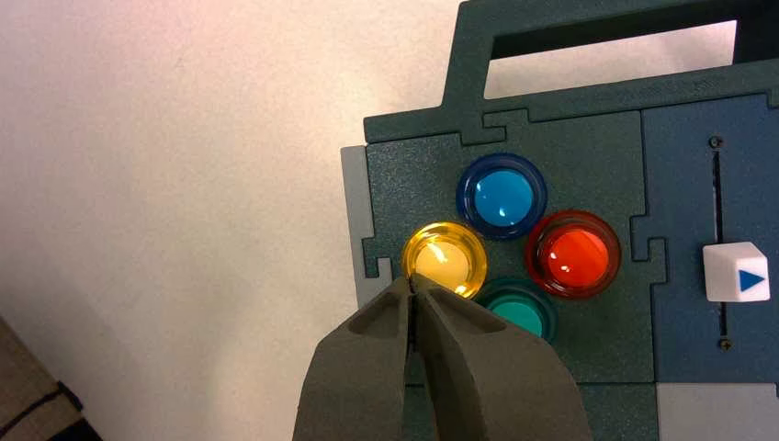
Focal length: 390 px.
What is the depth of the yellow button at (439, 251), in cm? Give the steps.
Real size ≈ 3.2 cm
Endpoints: (407, 240), (486, 269)
Size in the image = sqrt((486 - 407)^2 + (269 - 240)^2) = 84 px
Depth = focal length * real size / size in the image = 390 * 3.2 / 84 = 14.9 cm
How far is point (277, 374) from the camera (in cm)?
26.6
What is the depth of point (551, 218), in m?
0.142
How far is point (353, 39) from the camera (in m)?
0.236
